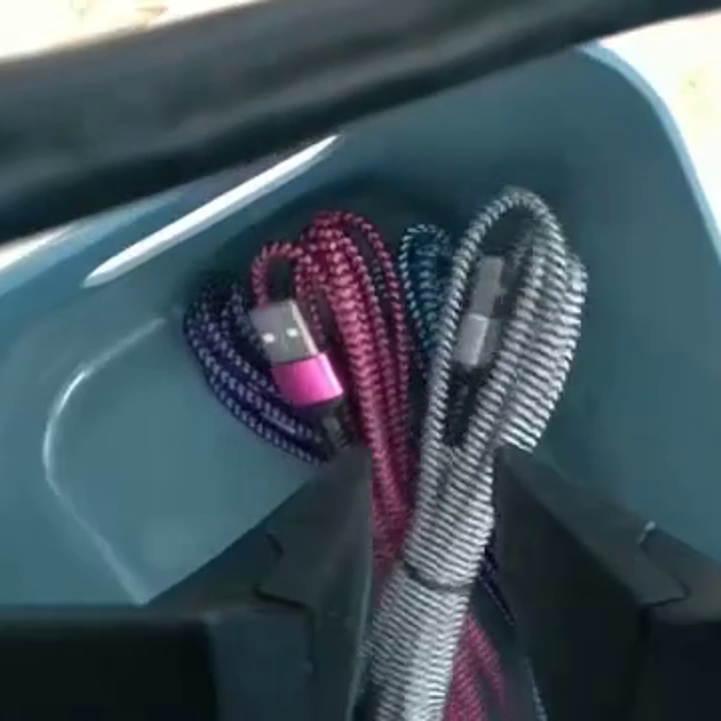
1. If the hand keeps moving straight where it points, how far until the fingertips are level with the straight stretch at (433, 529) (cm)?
2.3
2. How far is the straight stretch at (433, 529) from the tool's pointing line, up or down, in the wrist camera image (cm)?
2.6 down
